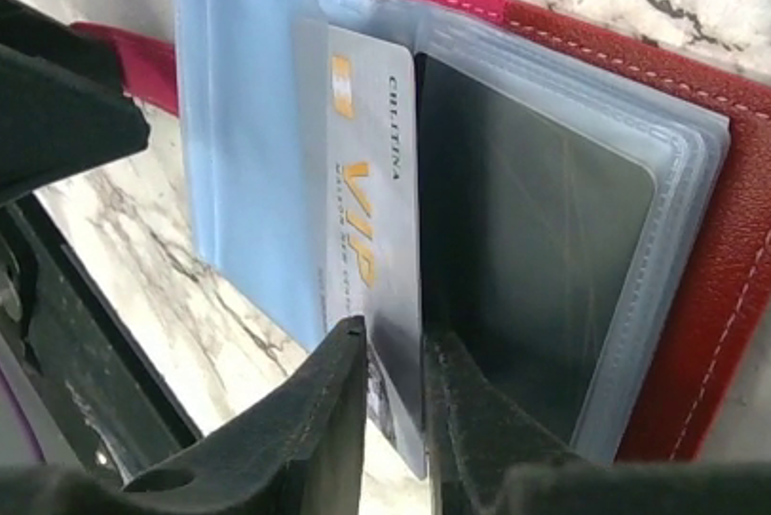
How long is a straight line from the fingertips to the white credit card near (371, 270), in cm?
1.4 cm.
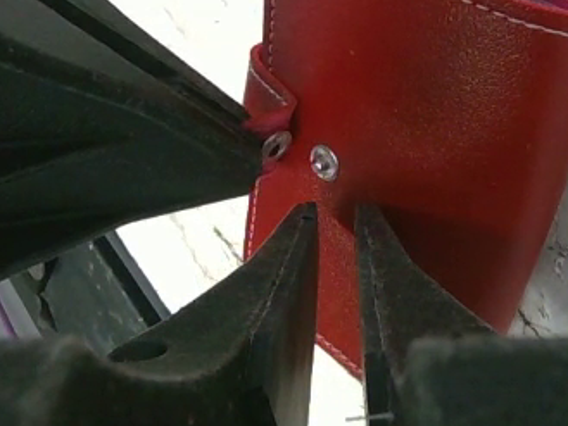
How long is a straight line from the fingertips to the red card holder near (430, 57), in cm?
4.5 cm.
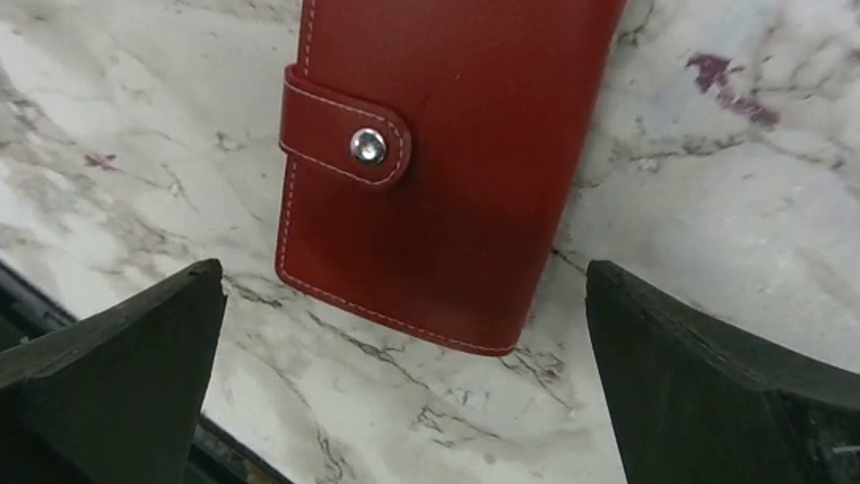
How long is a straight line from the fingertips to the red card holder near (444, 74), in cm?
4.9 cm.
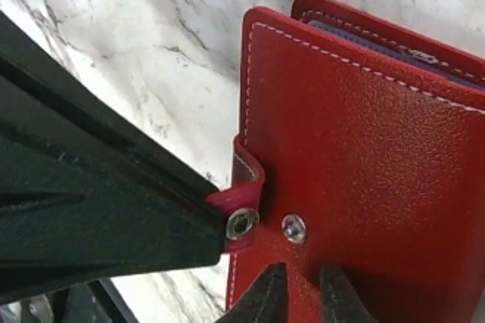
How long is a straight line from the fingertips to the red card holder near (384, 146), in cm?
4.3 cm.
